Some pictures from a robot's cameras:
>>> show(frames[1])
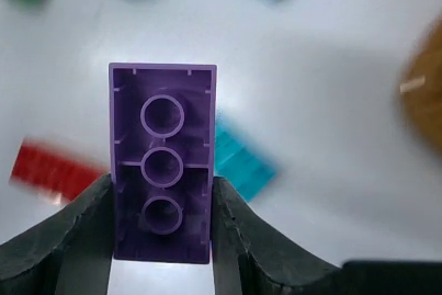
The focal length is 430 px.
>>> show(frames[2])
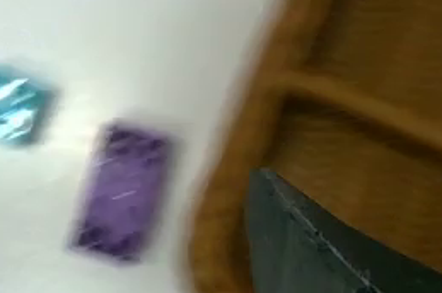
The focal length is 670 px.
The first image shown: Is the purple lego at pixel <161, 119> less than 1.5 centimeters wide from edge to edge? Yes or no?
no

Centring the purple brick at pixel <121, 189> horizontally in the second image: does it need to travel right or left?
right

